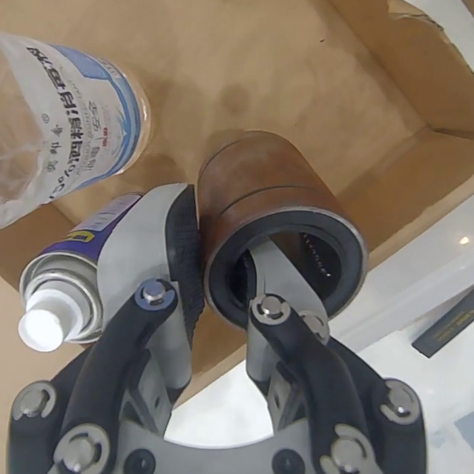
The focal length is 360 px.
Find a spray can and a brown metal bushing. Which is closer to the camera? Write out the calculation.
Spray can: pixel (65, 289), depth ≈ 13.2 cm
Brown metal bushing: pixel (274, 211), depth ≈ 11.0 cm
Depths: 11.0 < 13.2
Closer to the camera: brown metal bushing
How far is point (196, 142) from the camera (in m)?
0.214
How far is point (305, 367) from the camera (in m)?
0.077
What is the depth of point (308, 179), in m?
0.126
